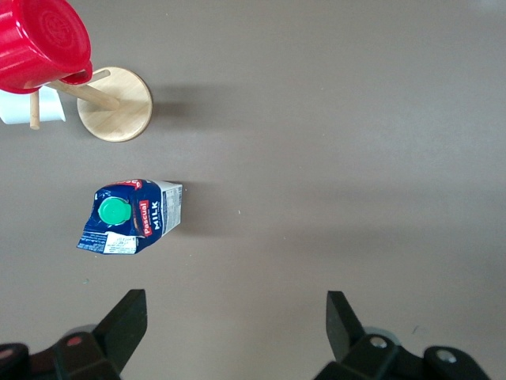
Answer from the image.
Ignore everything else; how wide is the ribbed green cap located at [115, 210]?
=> 3.7 cm
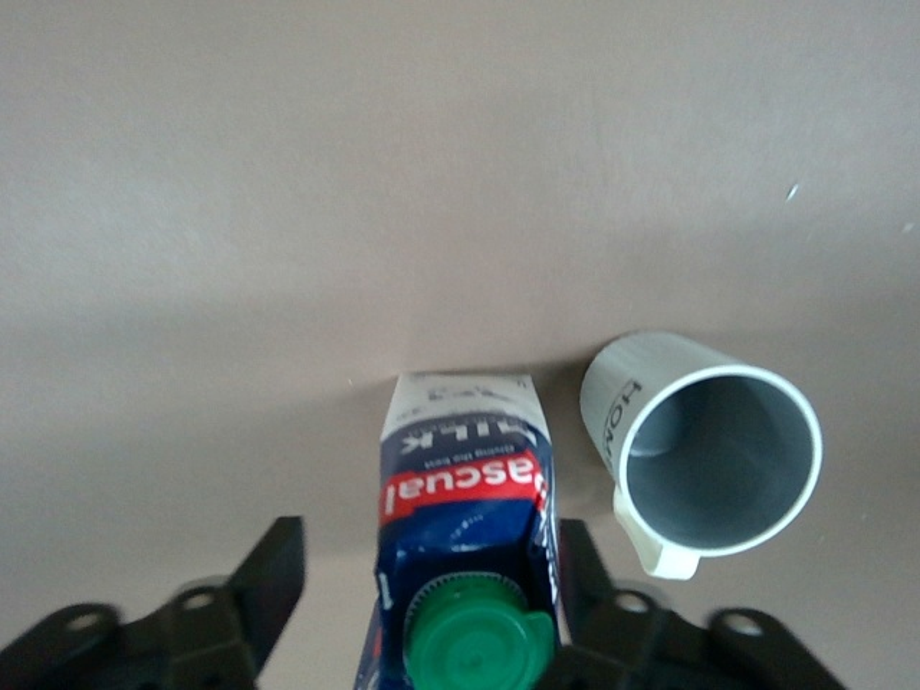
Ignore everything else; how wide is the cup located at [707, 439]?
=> 7.8 cm
